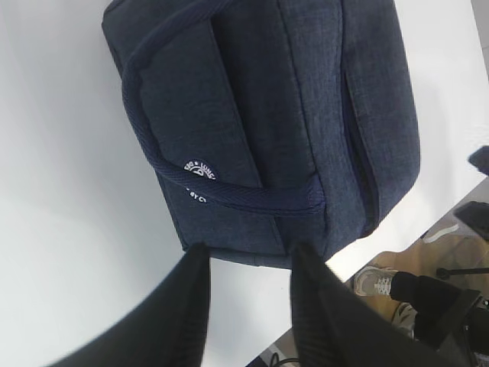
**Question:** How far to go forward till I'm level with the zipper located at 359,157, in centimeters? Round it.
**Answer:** 11 cm

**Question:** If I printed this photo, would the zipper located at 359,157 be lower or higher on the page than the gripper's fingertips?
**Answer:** higher

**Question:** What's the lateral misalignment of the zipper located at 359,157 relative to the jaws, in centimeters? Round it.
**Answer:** right: 7 cm

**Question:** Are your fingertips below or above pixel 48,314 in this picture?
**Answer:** above

